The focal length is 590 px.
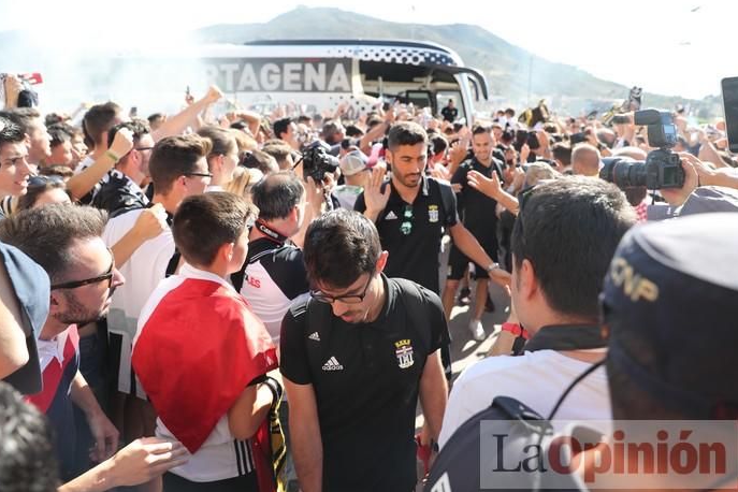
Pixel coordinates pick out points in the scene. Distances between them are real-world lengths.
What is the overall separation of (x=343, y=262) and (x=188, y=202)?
73cm

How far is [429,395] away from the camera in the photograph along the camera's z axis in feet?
7.37

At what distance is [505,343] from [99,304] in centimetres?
147

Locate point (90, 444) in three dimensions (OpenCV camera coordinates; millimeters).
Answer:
(-1211, 863, 2561)

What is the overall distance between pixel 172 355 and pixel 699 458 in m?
1.62

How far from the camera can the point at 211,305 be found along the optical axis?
201cm

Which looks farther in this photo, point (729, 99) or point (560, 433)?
point (729, 99)

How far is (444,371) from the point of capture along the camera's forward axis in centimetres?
242

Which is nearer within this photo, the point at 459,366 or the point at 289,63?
the point at 459,366

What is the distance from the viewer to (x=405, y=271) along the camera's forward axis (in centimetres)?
405

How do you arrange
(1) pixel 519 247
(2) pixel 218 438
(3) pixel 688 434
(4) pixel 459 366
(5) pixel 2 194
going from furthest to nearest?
(4) pixel 459 366 → (5) pixel 2 194 → (2) pixel 218 438 → (1) pixel 519 247 → (3) pixel 688 434

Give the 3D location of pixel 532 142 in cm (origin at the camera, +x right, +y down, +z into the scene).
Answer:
(257, -163, 925)

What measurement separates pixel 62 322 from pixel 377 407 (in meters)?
1.16

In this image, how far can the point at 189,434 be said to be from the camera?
6.61 feet

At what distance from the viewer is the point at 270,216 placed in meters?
2.83

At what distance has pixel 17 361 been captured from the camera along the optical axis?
1.46m

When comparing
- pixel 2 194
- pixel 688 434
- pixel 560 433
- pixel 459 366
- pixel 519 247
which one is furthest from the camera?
pixel 459 366

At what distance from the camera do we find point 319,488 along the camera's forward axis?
2.09m

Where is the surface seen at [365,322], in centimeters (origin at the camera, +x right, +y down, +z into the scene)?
(-1, 27, 204)

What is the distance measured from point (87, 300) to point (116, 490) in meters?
0.81

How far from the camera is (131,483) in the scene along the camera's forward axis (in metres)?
1.70

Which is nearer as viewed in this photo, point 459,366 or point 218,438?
point 218,438

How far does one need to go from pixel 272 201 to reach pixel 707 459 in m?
2.29
